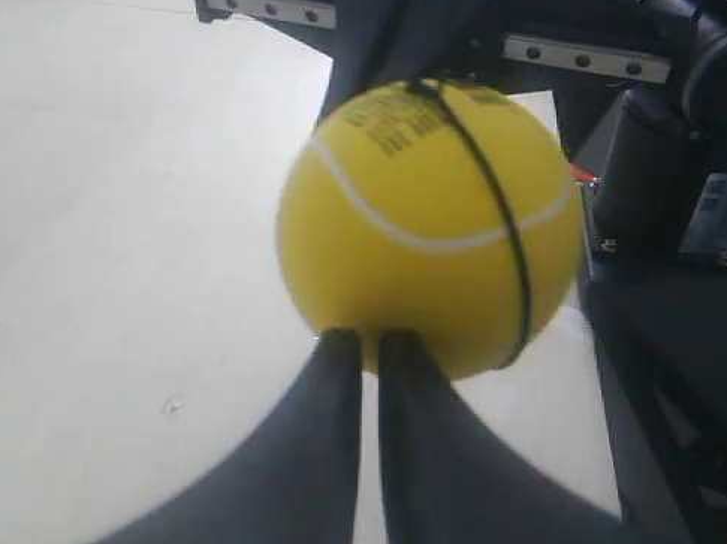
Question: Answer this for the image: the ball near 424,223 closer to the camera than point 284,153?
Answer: Yes

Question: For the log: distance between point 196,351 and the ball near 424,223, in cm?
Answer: 31.9 centimeters

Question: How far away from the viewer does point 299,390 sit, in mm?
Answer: 95 millimeters

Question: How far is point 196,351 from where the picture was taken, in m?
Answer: 0.424 meters

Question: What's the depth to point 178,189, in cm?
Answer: 54.8 centimeters

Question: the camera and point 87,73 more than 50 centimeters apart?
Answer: Yes

